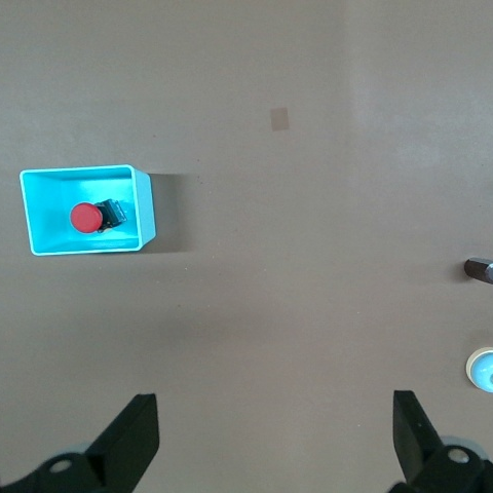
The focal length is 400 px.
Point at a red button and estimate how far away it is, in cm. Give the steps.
Location: (86, 216)
Opposite edges: (70, 217), (102, 217)
Span in the image = 102 − 70 = 32 px
True span ≈ 4.0 cm
Distance from the camera = focal length × true span ÷ span in the image = 400 × 4.0 ÷ 32 = 50.0 cm
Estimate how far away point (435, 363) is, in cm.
60.5
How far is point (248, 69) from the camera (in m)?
0.540
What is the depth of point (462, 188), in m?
0.565
